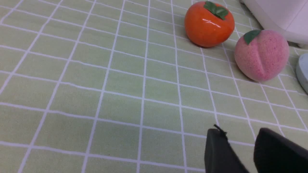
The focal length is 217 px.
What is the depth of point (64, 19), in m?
0.304
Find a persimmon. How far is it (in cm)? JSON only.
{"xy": [208, 24], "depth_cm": 33.0}
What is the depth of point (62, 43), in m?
0.269
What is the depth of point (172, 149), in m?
0.216
